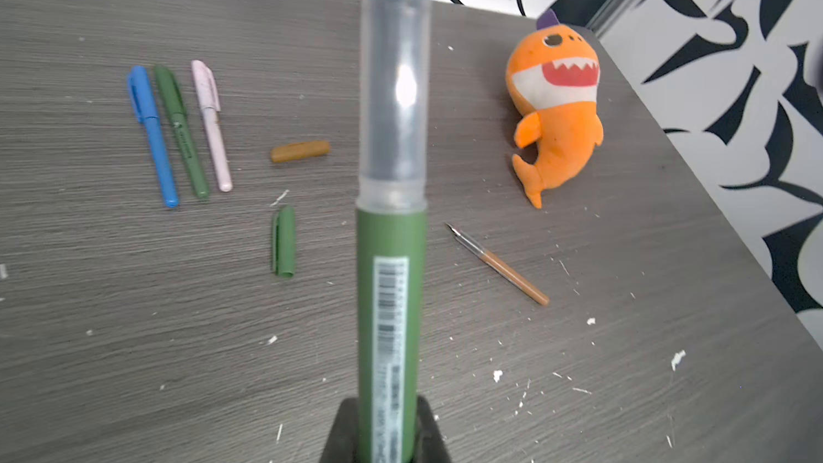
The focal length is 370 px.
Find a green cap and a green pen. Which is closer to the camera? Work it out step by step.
Green cap: pixel (283, 241), depth ≈ 30.5 cm
Green pen: pixel (391, 296), depth ≈ 6.2 cm
Comparison: 6.2 < 30.5
Closer: green pen
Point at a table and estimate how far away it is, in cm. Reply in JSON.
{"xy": [67, 353], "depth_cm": 23.2}
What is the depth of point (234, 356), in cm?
26.2
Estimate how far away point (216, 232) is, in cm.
30.1
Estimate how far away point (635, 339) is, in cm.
39.4
